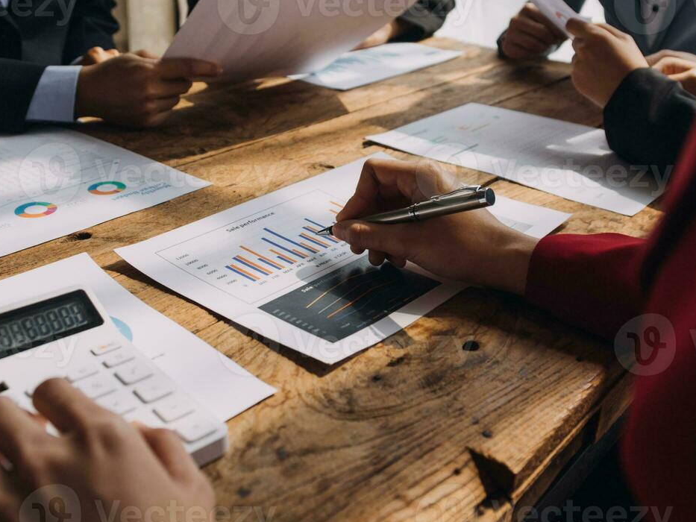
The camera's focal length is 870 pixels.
Which is the more faraway one, the silver pen at (432, 208) or the paper with colorful pie chart at (7, 188)?
the paper with colorful pie chart

Next: overall length of the silver pen at (432, 208).
13.2 cm

So how far away from us is the bar chart printout at (301, 271) in this picture?
62.4 cm

What is the maximum extent of the bar chart printout at (301, 271)?
30.9 cm

